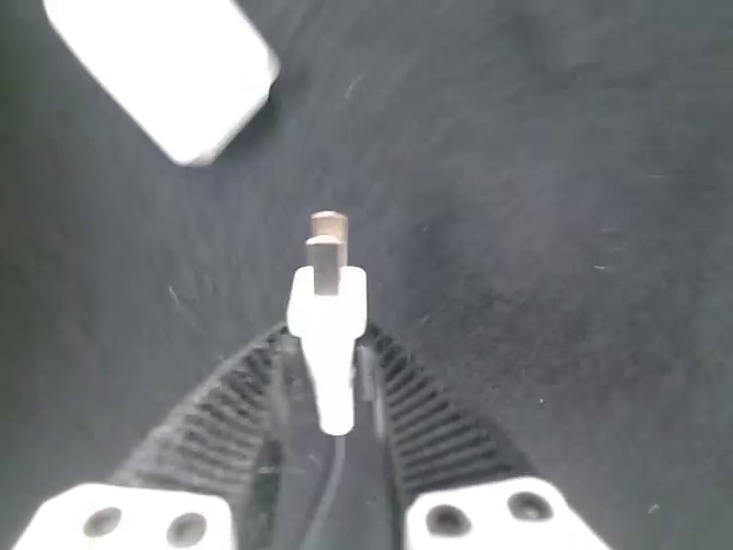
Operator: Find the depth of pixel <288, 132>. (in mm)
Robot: It's 156 mm away.
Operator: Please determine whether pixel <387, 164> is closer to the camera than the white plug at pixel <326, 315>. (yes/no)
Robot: no
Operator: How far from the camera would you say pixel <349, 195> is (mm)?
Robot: Its depth is about 161 mm.
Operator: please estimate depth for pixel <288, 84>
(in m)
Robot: Depth: 0.153 m.
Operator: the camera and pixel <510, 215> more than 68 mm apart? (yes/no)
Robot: yes
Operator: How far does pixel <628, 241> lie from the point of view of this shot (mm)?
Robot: About 170 mm.
